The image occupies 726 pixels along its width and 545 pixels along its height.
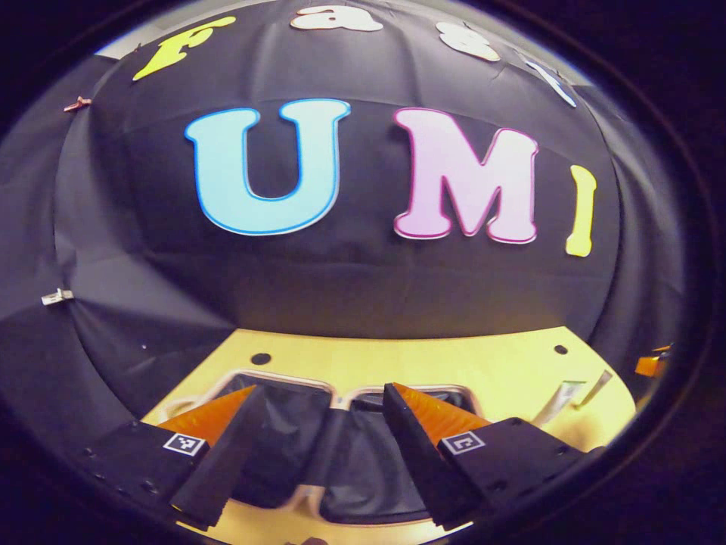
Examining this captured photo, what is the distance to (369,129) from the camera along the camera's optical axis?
381 mm

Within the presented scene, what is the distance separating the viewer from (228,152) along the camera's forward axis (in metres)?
0.360

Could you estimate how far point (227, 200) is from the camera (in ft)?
1.328

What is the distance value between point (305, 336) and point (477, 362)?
47.6 cm

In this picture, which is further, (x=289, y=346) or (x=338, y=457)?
(x=289, y=346)

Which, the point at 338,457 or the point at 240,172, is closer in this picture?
the point at 338,457

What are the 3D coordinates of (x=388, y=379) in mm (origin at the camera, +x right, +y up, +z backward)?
(64, -266, -487)

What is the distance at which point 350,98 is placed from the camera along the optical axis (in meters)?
0.347

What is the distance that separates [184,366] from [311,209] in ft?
2.078

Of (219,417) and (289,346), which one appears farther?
(289,346)

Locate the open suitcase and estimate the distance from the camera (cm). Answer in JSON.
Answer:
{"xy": [294, 454], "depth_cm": 23.5}

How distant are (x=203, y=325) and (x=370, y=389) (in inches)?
20.51

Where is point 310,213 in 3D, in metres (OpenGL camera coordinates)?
(-0.097, 0.128, -0.437)

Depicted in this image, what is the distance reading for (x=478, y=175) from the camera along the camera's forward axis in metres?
0.417

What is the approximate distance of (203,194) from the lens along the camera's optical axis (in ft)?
1.283

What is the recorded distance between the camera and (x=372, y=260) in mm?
500

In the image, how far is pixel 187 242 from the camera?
0.448 m

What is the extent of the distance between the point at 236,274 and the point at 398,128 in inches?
19.81
